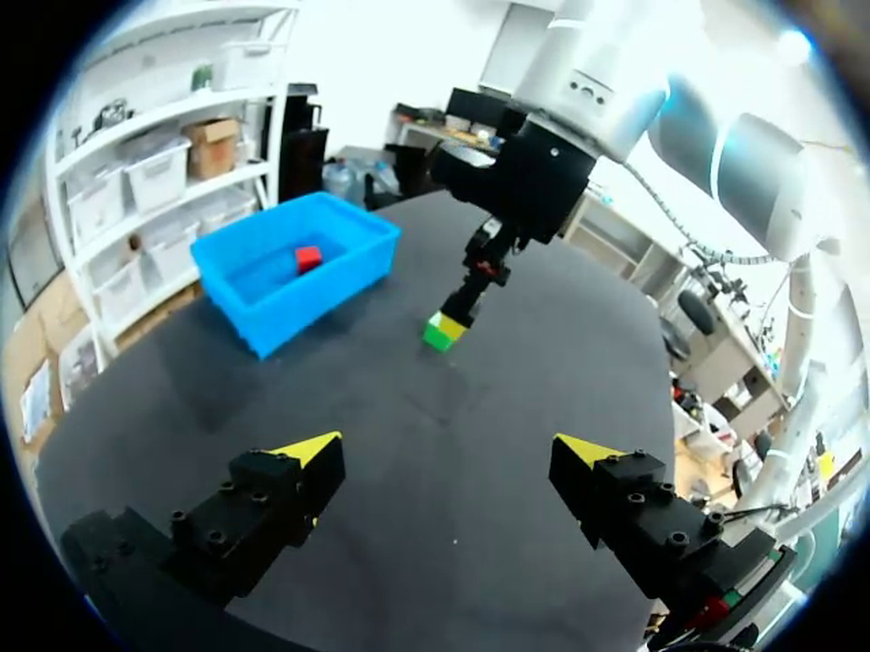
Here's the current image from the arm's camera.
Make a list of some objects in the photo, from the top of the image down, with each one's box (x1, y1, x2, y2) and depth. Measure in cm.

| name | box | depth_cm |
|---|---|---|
| black monitor | [446, 88, 506, 128] | 223.7 |
| white storage bin | [189, 187, 257, 235] | 104.7 |
| blue plastic bin | [192, 193, 401, 359] | 31.5 |
| red cube | [295, 246, 322, 274] | 32.0 |

